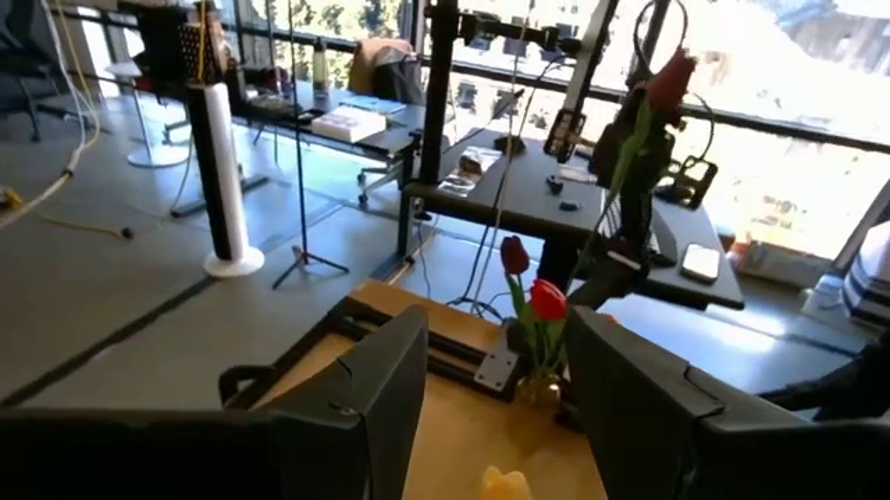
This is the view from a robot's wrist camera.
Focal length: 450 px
- need width of the red tulip @ column 548, row 299
Reply in plain English.
- The red tulip @ column 548, row 299 measures 0.03 m across.
- How far is the white cylinder stand @ column 237, row 259 located from the red tulip @ column 548, row 299? Reply in plain English.
- The direct distance between the white cylinder stand @ column 237, row 259 and the red tulip @ column 548, row 299 works out to 2.38 m.
- What's the distance to the red tulip @ column 548, row 299 from the camera position? Reply in plain English.
- The camera depth at the red tulip @ column 548, row 299 is 0.45 m.
